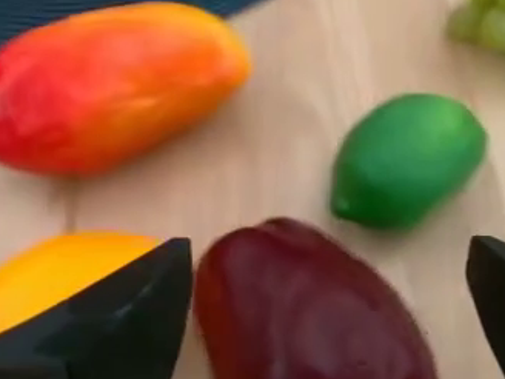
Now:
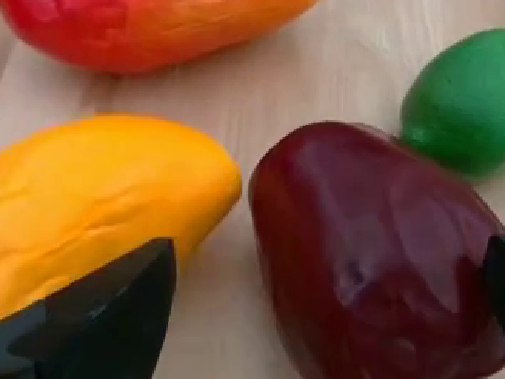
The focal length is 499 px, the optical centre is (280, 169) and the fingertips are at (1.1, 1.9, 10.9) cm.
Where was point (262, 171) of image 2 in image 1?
[203, 269]
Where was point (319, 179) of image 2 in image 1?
[249, 284]
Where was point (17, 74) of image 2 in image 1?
out of view
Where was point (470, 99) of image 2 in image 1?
[381, 169]
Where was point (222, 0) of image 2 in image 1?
[155, 104]
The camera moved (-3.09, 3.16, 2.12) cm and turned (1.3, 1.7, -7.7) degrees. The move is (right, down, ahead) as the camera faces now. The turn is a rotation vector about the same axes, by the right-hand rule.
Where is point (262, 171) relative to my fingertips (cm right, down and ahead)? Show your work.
Same point in image 1: (203, 269)
Lens distortion: small
Without the rotation = (203, 269) rotated by (-1.3, -1.7, 7.7) degrees = (174, 269)
Disparity in y = 269 - 171 = 98 px
Pixels from centre = 269 - 169 = 100 px
Depth = (focal length × move down - pixels from centre × move ahead) / disparity = (499 × 3.16 - 100 × 2.12) / 98 = (1576.84 - 212) / 98 = 1364.84 / 98 = 13.9 cm
Right of the camera = (x - centre x) × depth / focal length = (262 - 280) × 13.9 / 499 = -0.5 cm
Down from the camera = (y - centre y) × depth / focal length = (171 - 169) × 13.9 / 499 = 0.1 cm
Offset = (right, down, depth) - fingertips = (-0.5, 0.1, 13.9) - (1.1, 1.9, 10.9) = (-1.6, -1.8, 3.0) cm
Is that point where the fingertips would close? no
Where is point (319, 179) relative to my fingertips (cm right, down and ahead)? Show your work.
Same point in image 1: (249, 284)
Lens distortion: small
Without the rotation = (249, 284) rotated by (-1.3, -1.7, 7.7) degrees = (218, 290)
Disparity in y = 290 - 179 = 111 px
Pixels from centre = 290 - 169 = 121 px
Depth = (focal length × move down - pixels from centre × move ahead) / disparity = (499 × 3.16 - 121 × 2.12) / 111 = (1576.84 - 256.52) / 111 = 1320.32 / 111 = 11.9 cm
Right of the camera = (x - centre x) × depth / focal length = (319 - 280) × 11.9 / 499 = 0.9 cm
Down from the camera = (y - centre y) × depth / focal length = (179 - 169) × 11.9 / 499 = 0.2 cm
Offset = (right, down, depth) - fingertips = (0.9, 0.2, 11.9) - (1.1, 1.9, 10.9) = (-0.2, -1.7, 1.0) cm
Is that point where the fingertips would close? maybe
